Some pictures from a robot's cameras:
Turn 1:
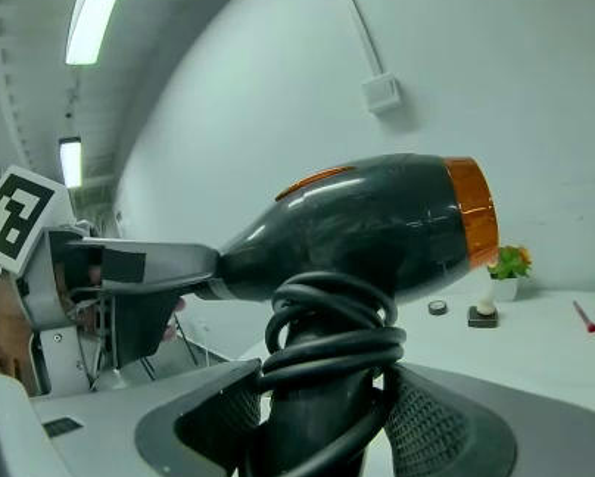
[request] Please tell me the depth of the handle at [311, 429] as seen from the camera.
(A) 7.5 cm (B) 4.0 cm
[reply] A
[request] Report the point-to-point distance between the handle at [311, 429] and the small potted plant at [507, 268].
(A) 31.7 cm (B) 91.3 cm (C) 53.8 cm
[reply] C
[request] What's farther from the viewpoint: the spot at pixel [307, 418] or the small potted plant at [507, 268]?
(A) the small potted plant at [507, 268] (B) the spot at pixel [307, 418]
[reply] A
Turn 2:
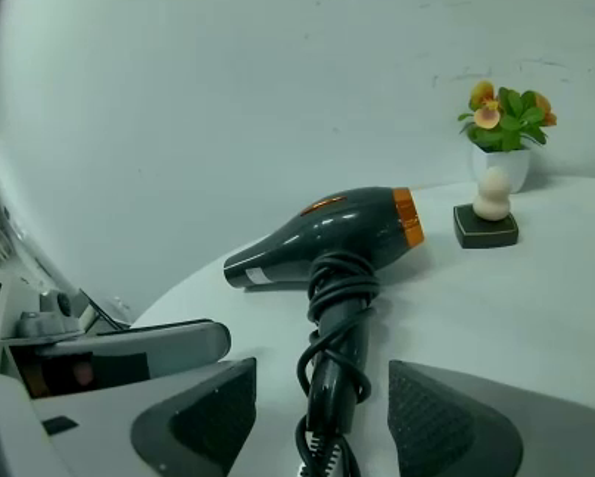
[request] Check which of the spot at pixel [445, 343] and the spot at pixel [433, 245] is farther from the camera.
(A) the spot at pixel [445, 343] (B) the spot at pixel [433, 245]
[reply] B
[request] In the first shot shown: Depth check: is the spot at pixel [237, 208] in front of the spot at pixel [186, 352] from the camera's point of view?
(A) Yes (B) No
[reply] A
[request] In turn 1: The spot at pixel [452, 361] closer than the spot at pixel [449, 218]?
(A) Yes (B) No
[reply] B
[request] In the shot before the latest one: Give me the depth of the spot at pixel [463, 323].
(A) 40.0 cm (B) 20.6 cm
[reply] A
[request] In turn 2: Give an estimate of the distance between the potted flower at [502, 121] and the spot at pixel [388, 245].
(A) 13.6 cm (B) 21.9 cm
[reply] B
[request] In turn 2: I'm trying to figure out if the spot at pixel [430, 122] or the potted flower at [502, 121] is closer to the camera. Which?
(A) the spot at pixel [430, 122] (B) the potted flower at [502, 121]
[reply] B
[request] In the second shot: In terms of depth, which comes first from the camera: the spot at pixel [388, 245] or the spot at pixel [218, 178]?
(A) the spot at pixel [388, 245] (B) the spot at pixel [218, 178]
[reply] A
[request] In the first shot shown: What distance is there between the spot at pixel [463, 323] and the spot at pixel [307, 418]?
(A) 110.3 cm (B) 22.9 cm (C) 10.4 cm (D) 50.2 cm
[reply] D
